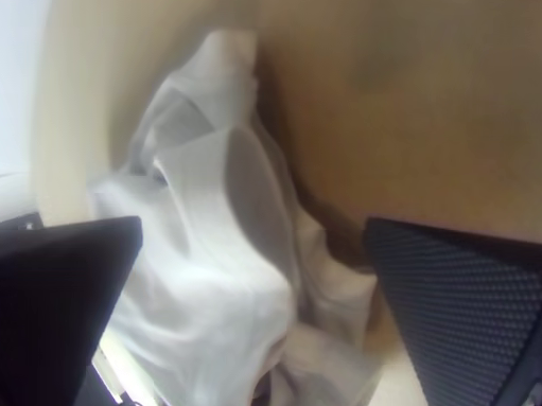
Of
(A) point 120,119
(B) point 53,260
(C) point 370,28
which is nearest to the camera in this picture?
(B) point 53,260

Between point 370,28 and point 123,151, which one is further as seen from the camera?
point 123,151

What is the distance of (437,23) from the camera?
0.113m

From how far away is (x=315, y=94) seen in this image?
162 mm

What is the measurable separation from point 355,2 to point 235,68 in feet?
0.190

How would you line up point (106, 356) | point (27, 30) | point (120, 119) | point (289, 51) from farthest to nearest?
1. point (106, 356)
2. point (27, 30)
3. point (120, 119)
4. point (289, 51)

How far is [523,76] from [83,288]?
0.480 feet

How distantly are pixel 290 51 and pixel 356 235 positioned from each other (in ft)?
0.311

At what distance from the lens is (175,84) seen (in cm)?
15.5

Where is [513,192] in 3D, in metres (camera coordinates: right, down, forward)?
(0.092, 0.000, 0.116)

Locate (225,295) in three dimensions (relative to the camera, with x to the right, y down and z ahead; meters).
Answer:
(-0.019, 0.041, 0.156)

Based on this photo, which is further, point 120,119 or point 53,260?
point 120,119

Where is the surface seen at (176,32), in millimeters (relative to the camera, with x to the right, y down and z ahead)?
(-62, -110, 214)

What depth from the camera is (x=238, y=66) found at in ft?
0.437

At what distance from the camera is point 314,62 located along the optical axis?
15.6cm

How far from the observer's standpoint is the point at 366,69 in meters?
0.141

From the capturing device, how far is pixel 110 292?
85mm

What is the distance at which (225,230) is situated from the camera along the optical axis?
13.1 centimetres

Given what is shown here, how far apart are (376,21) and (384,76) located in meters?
0.023

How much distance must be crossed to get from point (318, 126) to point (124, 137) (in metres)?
0.216

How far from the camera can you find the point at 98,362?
0.833 meters

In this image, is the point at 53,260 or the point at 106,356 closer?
the point at 53,260

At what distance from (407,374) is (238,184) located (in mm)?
147
